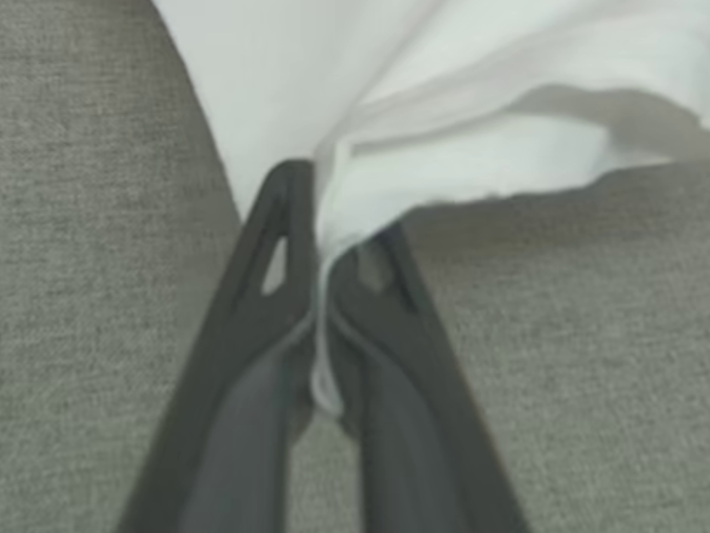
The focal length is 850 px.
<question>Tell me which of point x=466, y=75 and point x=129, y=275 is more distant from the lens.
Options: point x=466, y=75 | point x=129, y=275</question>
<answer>point x=129, y=275</answer>
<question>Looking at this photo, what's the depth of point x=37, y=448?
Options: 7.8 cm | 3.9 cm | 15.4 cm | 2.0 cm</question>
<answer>15.4 cm</answer>
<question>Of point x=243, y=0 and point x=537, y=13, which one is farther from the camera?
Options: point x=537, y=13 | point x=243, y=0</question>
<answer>point x=243, y=0</answer>
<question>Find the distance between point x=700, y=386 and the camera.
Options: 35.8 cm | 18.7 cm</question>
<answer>18.7 cm</answer>
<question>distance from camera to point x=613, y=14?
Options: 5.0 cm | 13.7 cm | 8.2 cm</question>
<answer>13.7 cm</answer>
